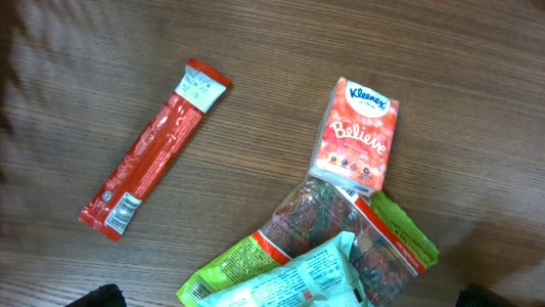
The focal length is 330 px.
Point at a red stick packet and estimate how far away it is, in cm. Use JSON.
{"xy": [106, 214], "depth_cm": 25.1}
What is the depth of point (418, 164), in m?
0.285
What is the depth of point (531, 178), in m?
0.299
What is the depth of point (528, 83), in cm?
28.8
